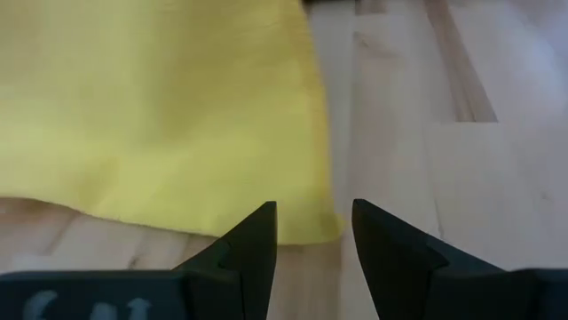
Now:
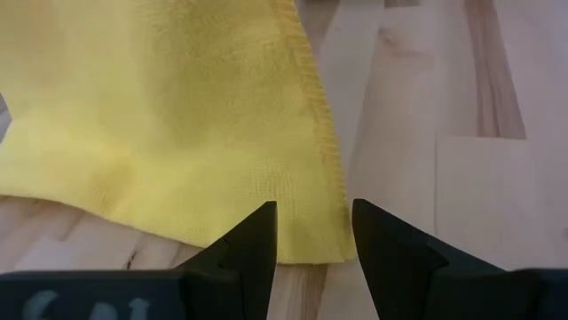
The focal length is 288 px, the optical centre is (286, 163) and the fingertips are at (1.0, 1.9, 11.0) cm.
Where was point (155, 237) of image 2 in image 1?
[144, 229]
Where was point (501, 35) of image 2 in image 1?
[461, 35]
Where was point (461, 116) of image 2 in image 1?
[440, 107]
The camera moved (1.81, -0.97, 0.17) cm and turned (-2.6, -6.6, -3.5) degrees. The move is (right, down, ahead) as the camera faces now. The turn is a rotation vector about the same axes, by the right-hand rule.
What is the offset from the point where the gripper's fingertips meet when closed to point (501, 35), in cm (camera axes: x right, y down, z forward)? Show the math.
Same point in image 1: (461, 35)
Lens distortion: small
Corrected for the turn = (461, 35) rotated by (2.6, 6.6, 3.5) degrees = (524, 20)
Disparity in x = 524 - 501 = 23 px
Pixels from centre = 524 - 286 = 238 px
Depth = (focal length * move right - pixels from centre * move ahead) / disparity = (288 * 1.81 - 238 * 0.17) / 23 = (521.28 - 40.46) / 23 = 480.82 / 23 = 20.9 cm
Right of the camera: about 15.8 cm
Down from the camera: about -9.4 cm
From the fingertips = (right, down, depth) - fingertips = (15.8, -9.4, 20.9) - (1.0, 1.9, 11.0) = (14.8, -11.3, 9.9) cm
Would closing now pinch that exact spot? no
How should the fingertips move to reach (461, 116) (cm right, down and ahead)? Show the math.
Same point in image 1: (440, 107)
Lens distortion: small
Corrected for the turn = (440, 107) rotated by (2.6, 6.6, 3.5) degrees = (491, 100)
Disparity in x = 491 - 461 = 30 px
Pixels from centre = 491 - 286 = 205 px
Depth = (focal length * move right - pixels from centre * move ahead) / disparity = (288 * 1.81 - 205 * 0.17) / 30 = (521.28 - 34.85) / 30 = 486.43 / 30 = 16.2 cm
Right of the camera: about 10.0 cm
Down from the camera: about -2.6 cm
From the fingertips = (right, down, depth) - fingertips = (10.0, -2.6, 16.2) - (1.0, 1.9, 11.0) = (9.0, -4.5, 5.2) cm
Would closing now pinch that exact spot? no
